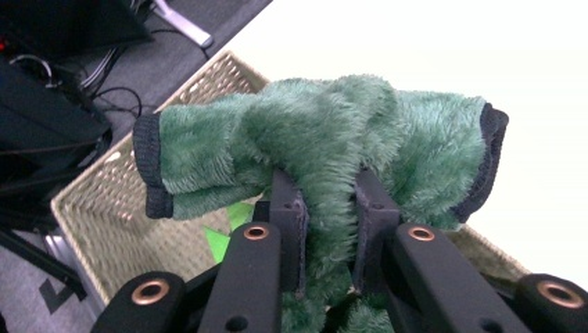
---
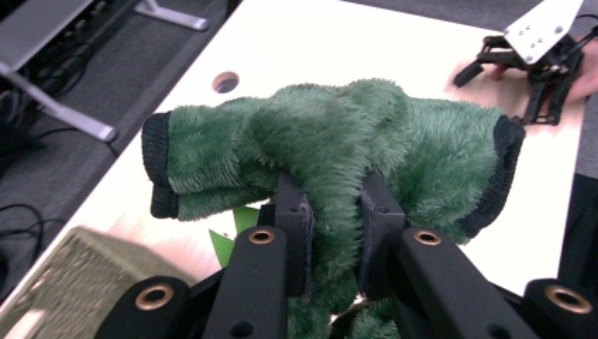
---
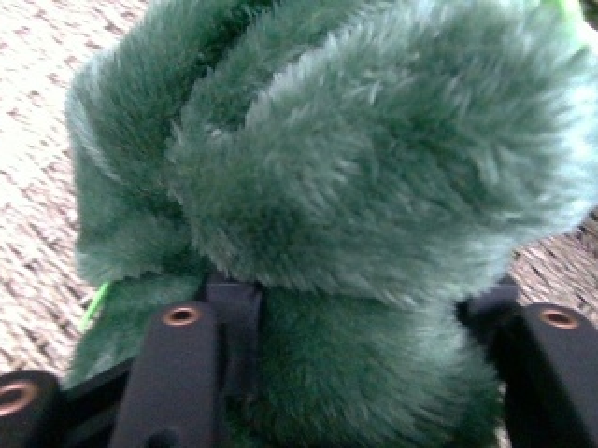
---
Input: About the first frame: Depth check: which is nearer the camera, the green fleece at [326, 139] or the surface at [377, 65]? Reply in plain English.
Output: In the depth comparison of the green fleece at [326, 139] and the surface at [377, 65], the closer one is the green fleece at [326, 139].
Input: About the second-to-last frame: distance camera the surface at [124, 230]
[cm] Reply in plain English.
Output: The surface at [124, 230] is at a depth of 43.0 centimeters.
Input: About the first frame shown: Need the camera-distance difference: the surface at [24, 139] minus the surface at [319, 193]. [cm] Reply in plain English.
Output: The extra depth of the surface at [24, 139] over the surface at [319, 193] is 101.5 centimeters.
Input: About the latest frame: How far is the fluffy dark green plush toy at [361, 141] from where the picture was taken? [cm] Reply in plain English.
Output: The fluffy dark green plush toy at [361, 141] appears at a camera distance of 7.1 centimeters.
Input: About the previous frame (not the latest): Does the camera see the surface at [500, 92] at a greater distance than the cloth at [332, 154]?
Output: Yes.
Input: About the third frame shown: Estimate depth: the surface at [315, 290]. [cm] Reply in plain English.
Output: The depth of the surface at [315, 290] is 8.1 centimeters.
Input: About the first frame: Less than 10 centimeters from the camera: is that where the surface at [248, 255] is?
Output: Yes.
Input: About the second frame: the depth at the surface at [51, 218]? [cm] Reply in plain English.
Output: The scene depth at the surface at [51, 218] is 127.4 centimeters.
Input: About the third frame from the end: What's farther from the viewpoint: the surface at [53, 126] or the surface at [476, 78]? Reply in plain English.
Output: Between the surface at [53, 126] and the surface at [476, 78], the greater distance from the camera belongs to the surface at [53, 126].
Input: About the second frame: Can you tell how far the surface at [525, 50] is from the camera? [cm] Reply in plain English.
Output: Along the camera's viewing axis, the surface at [525, 50] is 33.4 centimeters out.
